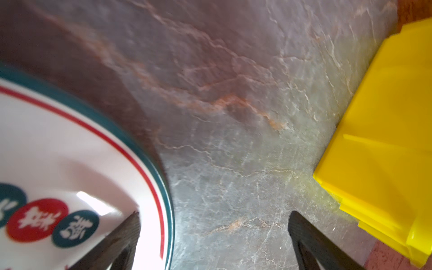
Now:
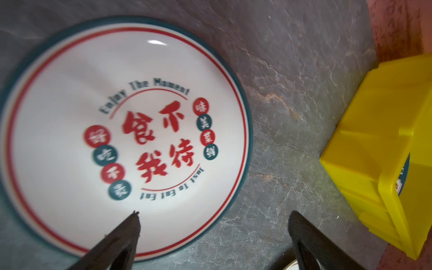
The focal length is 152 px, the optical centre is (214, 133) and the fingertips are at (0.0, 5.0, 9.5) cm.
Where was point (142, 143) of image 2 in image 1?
out of view
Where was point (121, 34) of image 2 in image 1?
out of view
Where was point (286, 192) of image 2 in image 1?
[265, 232]
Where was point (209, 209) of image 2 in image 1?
out of view
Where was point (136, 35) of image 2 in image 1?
out of view
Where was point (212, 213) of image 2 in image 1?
out of view
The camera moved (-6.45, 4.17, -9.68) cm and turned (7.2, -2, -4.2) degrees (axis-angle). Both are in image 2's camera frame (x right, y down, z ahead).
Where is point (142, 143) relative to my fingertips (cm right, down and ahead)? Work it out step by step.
Match in image 1: out of view, so can't triangulate
Depth ≈ 14.6 cm
Right of the camera ≈ -6.9 cm
Down from the camera ≈ 0.8 cm
Offset = (right, down, depth) - fingertips = (-6.9, 0.8, 14.6) - (0.0, 5.0, 9.5) = (-6.9, -4.2, 5.1) cm
If I closed now, would that point be between the fingertips? no
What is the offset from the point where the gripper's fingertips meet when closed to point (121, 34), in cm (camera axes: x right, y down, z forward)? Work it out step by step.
Match in image 1: out of view, so can't triangulate
Depth ≈ 12.3 cm
Right of the camera ≈ -7.6 cm
Down from the camera ≈ -7.6 cm
Offset = (right, down, depth) - fingertips = (-7.6, -7.6, 12.3) - (0.0, 5.0, 9.5) = (-7.6, -12.6, 2.8) cm
If I closed now, would that point be between the fingertips? no
